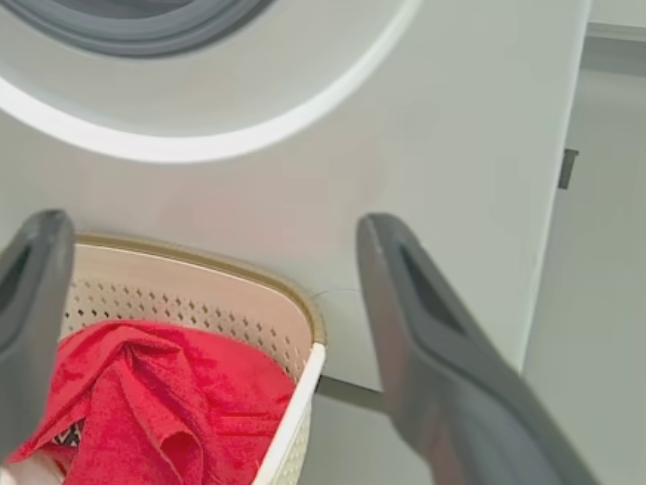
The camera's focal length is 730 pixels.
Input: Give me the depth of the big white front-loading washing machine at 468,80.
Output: 0.430 metres
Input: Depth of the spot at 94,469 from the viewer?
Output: 0.504 metres
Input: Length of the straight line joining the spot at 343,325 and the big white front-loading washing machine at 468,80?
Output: 0.230 metres
